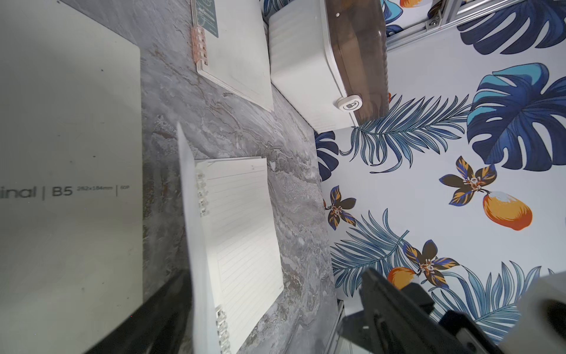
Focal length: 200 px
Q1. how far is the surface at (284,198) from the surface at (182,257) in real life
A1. about 9.3 inches

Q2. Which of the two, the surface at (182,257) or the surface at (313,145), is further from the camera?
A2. the surface at (313,145)

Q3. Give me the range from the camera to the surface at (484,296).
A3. about 19.0 inches

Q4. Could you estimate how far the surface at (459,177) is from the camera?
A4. about 20.5 inches

